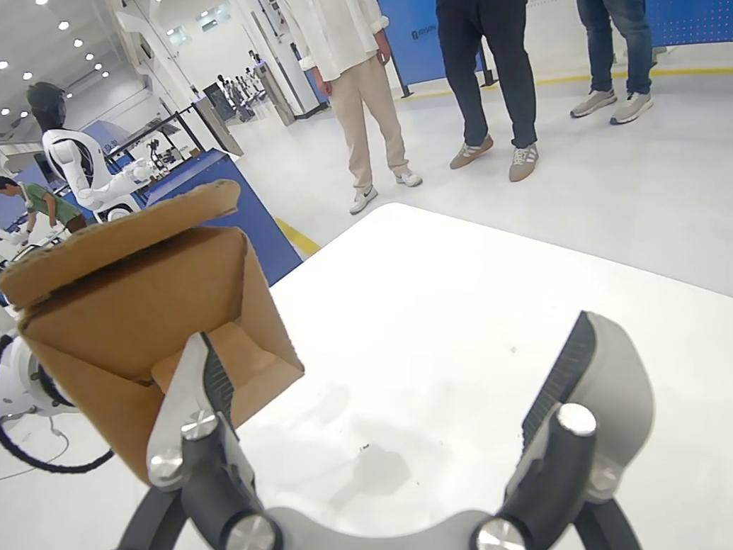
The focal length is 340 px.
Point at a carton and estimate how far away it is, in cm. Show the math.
Position in the image: (136, 300)
Edges: (58, 384), (267, 283)
Apparent size = sqrt((267 - 58)^2 + (384 - 283)^2) = 232 px
Physical size ≈ 8.6 cm
Depth = focal length * physical size / apparent size = 340 * 8.6 / 232 = 12.6 cm
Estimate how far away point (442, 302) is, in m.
0.509
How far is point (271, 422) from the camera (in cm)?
47.3
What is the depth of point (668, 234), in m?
1.244
